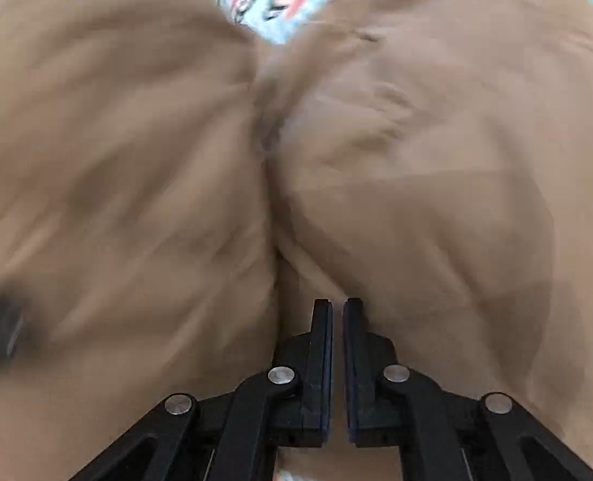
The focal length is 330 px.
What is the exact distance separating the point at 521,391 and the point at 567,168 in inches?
3.26

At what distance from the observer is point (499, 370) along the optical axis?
0.095m

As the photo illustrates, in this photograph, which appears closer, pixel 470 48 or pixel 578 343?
pixel 578 343

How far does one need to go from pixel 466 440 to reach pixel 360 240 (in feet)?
0.258

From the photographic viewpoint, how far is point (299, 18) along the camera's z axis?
0.883 feet

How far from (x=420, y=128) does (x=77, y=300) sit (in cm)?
13.1

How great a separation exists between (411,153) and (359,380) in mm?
83

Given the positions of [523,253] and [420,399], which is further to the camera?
[523,253]

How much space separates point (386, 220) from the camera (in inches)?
4.61

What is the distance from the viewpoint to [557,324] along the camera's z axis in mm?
84

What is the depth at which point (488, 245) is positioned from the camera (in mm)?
99

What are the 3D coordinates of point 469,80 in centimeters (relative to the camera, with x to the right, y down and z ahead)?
(7.0, -6.6, 11.2)

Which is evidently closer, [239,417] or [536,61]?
[239,417]

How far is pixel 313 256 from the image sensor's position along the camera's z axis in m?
0.131

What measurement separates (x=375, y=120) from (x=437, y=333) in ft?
0.285

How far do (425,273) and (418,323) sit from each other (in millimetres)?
18

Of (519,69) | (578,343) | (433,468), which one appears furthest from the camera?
(519,69)

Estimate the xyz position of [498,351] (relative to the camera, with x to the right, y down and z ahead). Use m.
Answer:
(0.069, 0.040, 0.096)

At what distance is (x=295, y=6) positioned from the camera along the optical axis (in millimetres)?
275

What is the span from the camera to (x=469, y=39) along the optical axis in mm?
115

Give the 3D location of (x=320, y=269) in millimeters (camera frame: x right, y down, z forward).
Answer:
(9, 11, 130)

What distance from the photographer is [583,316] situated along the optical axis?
78mm

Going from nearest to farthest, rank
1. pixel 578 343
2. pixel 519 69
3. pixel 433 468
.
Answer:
1. pixel 433 468
2. pixel 578 343
3. pixel 519 69
